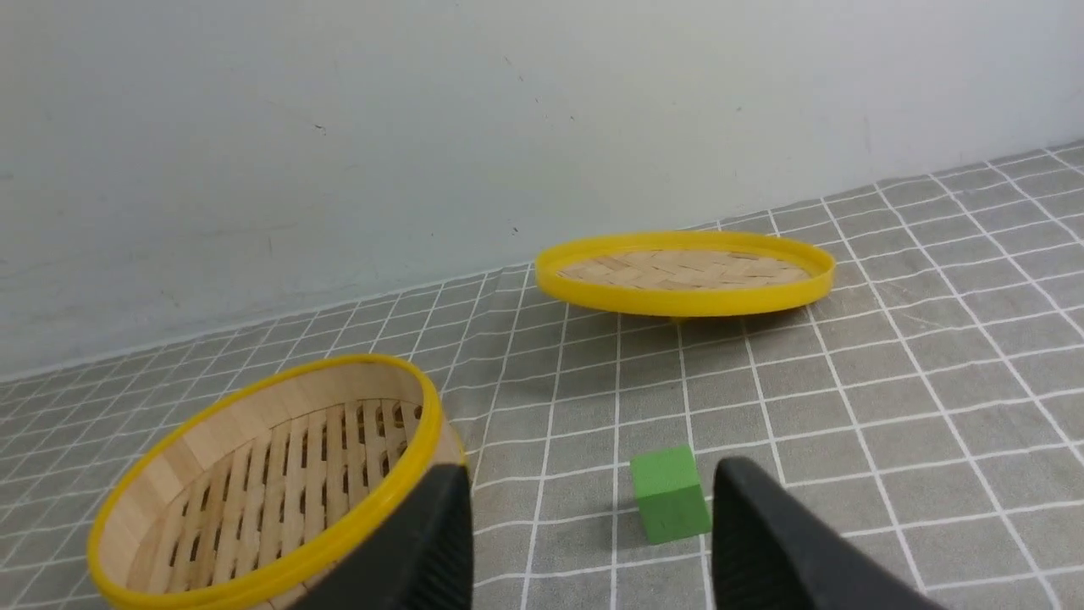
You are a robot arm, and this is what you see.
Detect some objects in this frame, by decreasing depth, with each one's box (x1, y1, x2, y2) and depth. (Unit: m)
yellow-rimmed wooden tray: [536, 231, 835, 319]; 0.623 m
yellow-rimmed wooden tray: [88, 354, 465, 610]; 0.507 m
green cube: [631, 446, 711, 545]; 0.397 m

